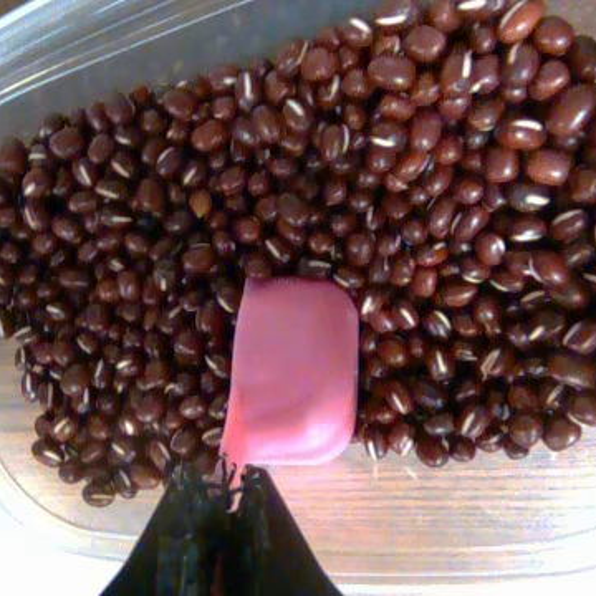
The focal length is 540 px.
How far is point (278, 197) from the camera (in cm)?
11.4
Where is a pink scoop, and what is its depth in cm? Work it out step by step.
Location: (290, 419)
Opposite edges: (232, 370), (356, 382)
Size in pixels = √((356 − 232)² + (382 − 370)²) = 125 px
Real size ≈ 2.5 cm
Distance = focal length × real size ÷ size in pixels = 540 × 2.5 ÷ 125 = 10.8 cm
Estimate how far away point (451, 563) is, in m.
0.158
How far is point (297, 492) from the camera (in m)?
0.173
